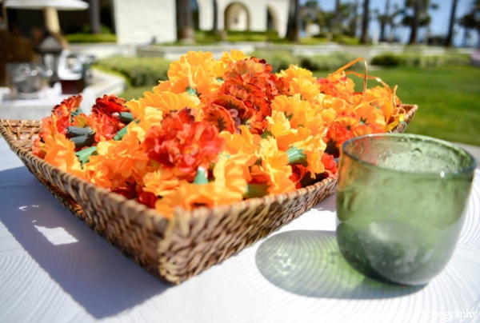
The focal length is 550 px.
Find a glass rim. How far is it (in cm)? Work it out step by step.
Position in the image: (418, 137)
Endpoints: (342, 145), (475, 160)
Apparent size = √((475 - 342)² + (160 - 145)²) = 134 px
Physical size ≈ 9.1 cm
Distance from the camera = focal length · physical size / apparent size = 550 · 9.1 / 134 = 37.4 cm
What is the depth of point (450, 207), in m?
0.335
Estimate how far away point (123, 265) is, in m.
0.393
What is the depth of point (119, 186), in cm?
42.0
